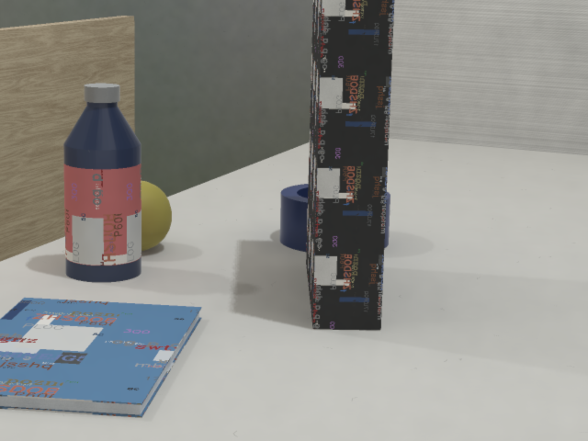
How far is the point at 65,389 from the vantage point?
80.4 cm

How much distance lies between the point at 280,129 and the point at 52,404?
300.7 centimetres

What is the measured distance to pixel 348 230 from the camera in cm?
95.0

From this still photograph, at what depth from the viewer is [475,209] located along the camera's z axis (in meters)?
1.401

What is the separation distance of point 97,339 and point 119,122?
0.237 meters

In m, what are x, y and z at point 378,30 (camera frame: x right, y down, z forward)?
(0.061, -0.137, 0.917)

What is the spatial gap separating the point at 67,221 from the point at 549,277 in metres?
0.428

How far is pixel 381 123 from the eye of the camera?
93.2 centimetres

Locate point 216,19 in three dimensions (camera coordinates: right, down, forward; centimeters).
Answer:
(-22.9, -59.2, 373.6)

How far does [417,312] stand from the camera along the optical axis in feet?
3.334

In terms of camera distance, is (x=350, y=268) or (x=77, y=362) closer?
(x=77, y=362)

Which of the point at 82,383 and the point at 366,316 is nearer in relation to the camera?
the point at 82,383

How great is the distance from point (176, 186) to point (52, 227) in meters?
2.012

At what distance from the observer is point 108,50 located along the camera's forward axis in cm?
195.6

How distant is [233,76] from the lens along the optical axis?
148.16 inches

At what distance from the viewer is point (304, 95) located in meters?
3.737

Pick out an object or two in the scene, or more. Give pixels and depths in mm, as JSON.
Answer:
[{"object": "book", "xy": [89, 355], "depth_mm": 869}]

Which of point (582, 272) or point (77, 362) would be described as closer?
point (77, 362)
